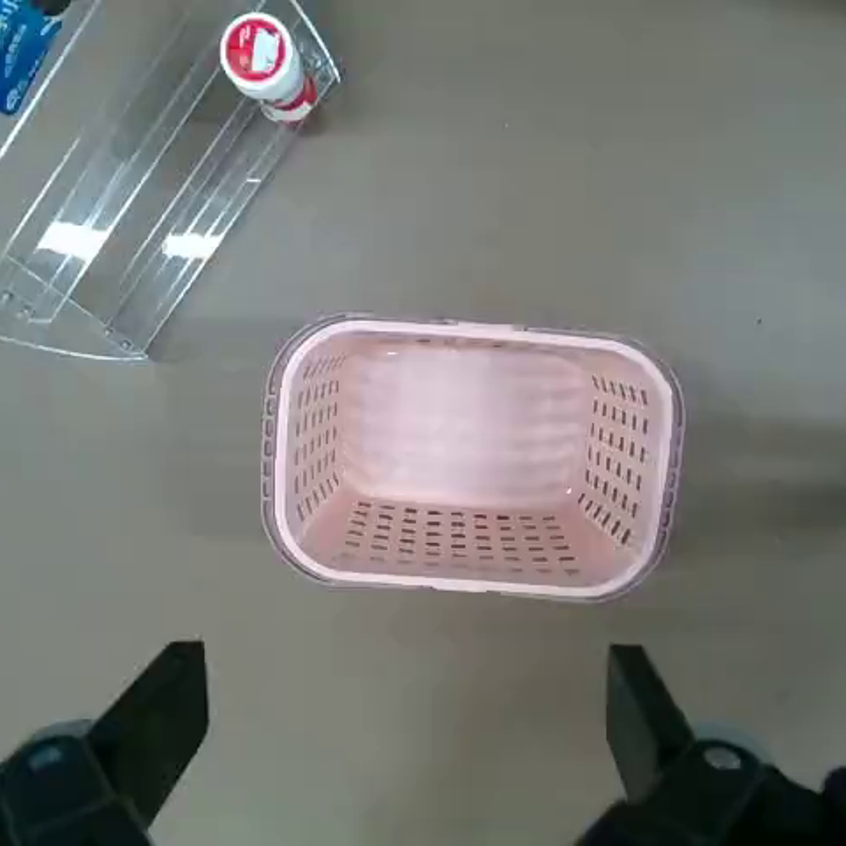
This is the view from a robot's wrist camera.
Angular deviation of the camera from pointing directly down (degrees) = 8
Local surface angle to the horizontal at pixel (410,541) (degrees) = 85
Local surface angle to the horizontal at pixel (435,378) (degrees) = 2
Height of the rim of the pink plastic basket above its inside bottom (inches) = 6.7
